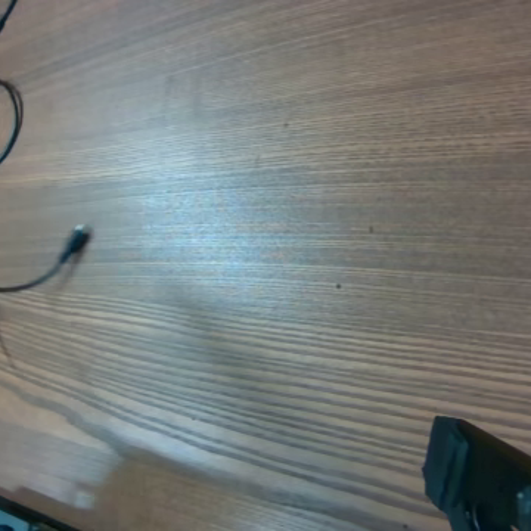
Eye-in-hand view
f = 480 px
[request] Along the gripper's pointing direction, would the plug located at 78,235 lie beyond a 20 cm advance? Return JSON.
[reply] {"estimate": true}
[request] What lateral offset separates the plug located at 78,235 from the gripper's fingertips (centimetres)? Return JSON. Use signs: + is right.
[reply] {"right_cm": -13.9}
